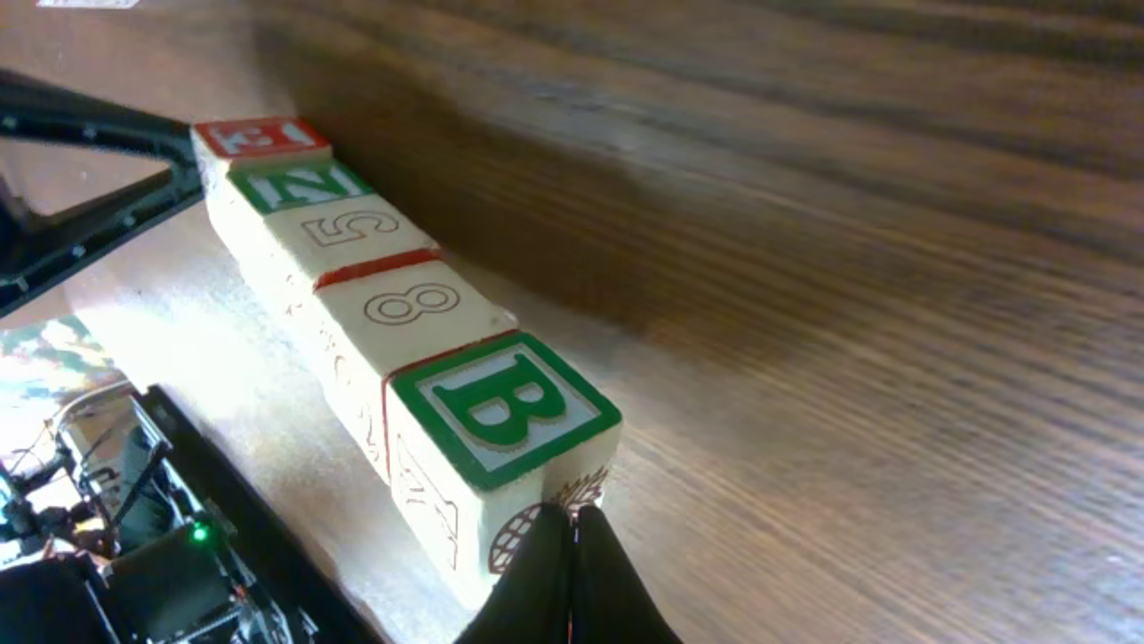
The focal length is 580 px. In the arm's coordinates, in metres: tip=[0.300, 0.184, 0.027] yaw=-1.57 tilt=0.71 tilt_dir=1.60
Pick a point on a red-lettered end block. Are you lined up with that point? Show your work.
Red-lettered end block: at (260, 136)
Going straight down, the gripper lands at: (681, 432)
Offset right in the image ≈ -0.130 m
Offset up in the image ≈ 0.048 m
Image right, in the arm's axes = (cos(yaw), sin(yaw)) = (cos(-1.57), sin(-1.57)) = (0.001, -1.000)
Image up, in the arm's axes = (-sin(yaw), cos(yaw)) = (1.000, 0.001)
Move = offset right × image right + offset up × image up = -0.130 × (0.001, -1.000) + 0.048 × (1.000, 0.001) = (0.048, 0.130) m
New position = tip + move = (0.300, 0.184) + (0.048, 0.130) = (0.348, 0.314) m
Distance to move = √(0.048² + 0.130²) = 0.139 m
Lined up (within 0.02 m)? 0.139 ≥ 0.02, so no
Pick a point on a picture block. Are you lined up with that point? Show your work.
Picture block: at (503, 423)
Going straight down, the gripper lands at: (681, 432)
Offset right in the image ≈ -0.012 m
Offset up in the image ≈ 0.017 m
Image right, in the arm's axes = (cos(yaw), sin(yaw)) = (cos(-1.57), sin(-1.57)) = (0.001, -1.000)
Image up, in the arm's axes = (-sin(yaw), cos(yaw)) = (1.000, 0.001)
Move = offset right × image right + offset up × image up = -0.012 × (0.001, -1.000) + 0.017 × (1.000, 0.001) = (0.017, 0.012) m
New position = tip + move = (0.300, 0.184) + (0.017, 0.012) = (0.317, 0.196) m
Distance to move = √(0.017² + 0.012²) = 0.021 m
Lined up (within 0.02 m)? 0.021 ≥ 0.02, so no
